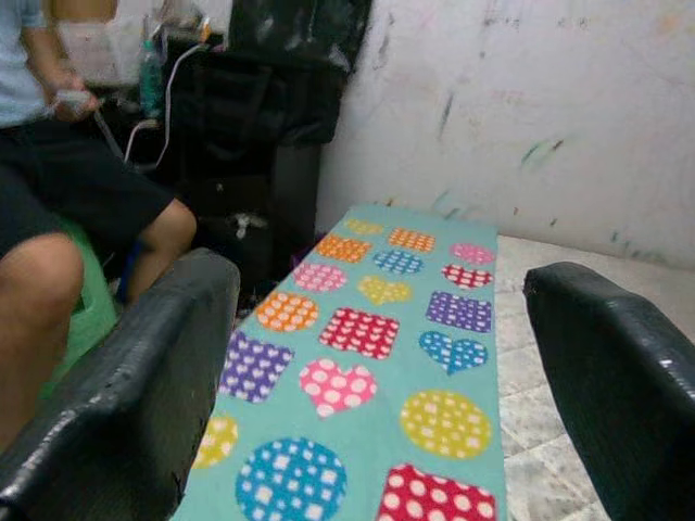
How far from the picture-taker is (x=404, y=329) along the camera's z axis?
86.6cm

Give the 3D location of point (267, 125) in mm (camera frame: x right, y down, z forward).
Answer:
(-206, -341, 1134)

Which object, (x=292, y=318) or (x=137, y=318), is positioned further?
(x=292, y=318)

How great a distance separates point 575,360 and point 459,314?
88.5cm

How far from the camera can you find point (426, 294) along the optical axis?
0.998 m

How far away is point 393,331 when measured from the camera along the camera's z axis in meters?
0.854

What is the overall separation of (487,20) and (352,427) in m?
1.191

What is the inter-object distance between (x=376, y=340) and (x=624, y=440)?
2.503ft

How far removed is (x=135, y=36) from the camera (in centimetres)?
137.5

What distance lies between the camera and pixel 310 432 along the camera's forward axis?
60.7 centimetres

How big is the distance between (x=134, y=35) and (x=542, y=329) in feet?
5.316

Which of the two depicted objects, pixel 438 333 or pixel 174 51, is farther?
pixel 174 51

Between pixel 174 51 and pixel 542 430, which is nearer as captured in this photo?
pixel 542 430

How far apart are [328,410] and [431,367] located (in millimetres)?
211

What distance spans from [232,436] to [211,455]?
3.8cm

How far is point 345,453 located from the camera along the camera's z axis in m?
0.583

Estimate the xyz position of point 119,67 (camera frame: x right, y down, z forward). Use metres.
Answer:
(-0.704, -0.589, 1.362)

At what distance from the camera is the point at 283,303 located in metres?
0.898

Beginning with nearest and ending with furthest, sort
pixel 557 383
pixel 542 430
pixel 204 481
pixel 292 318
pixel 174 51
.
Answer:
pixel 557 383
pixel 204 481
pixel 542 430
pixel 292 318
pixel 174 51

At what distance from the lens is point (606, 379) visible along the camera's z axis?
2.88 inches

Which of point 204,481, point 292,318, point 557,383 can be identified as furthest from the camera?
point 292,318

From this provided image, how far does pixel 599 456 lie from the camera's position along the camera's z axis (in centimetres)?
7.6

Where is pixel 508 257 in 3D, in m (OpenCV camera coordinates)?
(0.460, -0.001, 1.264)
